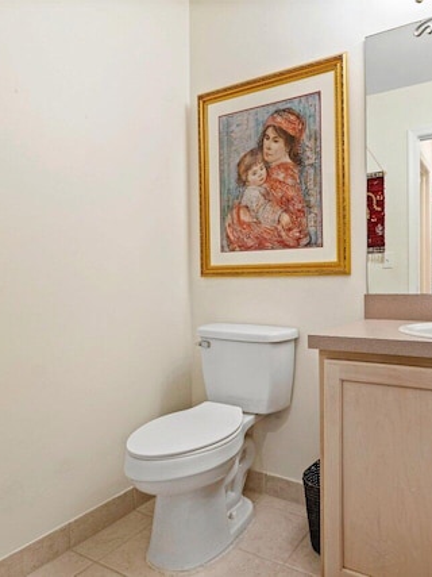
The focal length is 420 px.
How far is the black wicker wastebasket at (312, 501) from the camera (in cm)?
157.4
